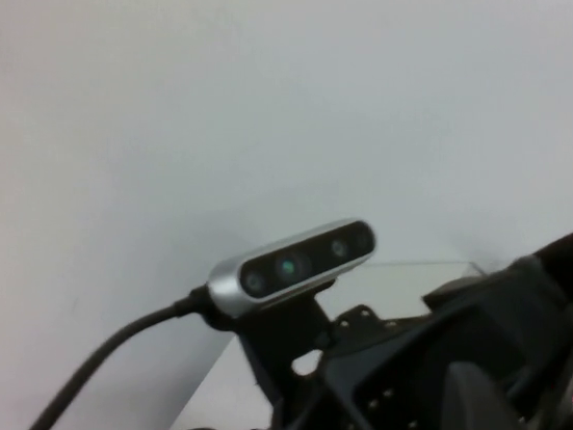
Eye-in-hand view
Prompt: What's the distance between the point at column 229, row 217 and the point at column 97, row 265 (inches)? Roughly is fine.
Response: about 8 inches

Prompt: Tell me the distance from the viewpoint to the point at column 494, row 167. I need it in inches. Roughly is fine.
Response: about 24 inches

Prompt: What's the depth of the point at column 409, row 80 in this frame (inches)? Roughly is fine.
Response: about 24 inches

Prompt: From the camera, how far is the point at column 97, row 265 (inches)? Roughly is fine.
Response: about 34 inches

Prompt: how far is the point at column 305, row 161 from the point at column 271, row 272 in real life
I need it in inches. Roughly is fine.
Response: about 19 inches

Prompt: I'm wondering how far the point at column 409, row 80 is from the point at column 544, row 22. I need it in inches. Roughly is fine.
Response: about 5 inches

